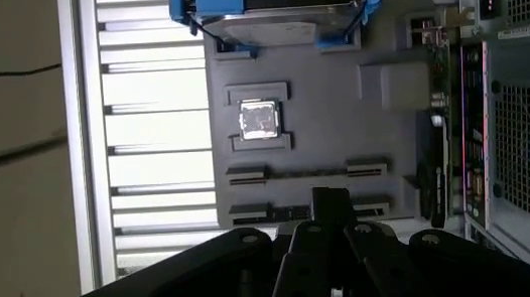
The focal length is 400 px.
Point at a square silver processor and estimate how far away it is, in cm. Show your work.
Position in the image: (257, 115)
Edge pixels: (257, 100), (260, 138)
Span in pixels = sqrt((260 - 257)^2 + (138 - 100)^2) = 38 px
Actual span: about 3.4 cm
Distance = focal length * actual span / span in pixels = 400 * 3.4 / 38 = 35.8 cm
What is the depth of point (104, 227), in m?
0.38
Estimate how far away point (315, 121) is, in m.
0.37
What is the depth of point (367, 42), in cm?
36.9
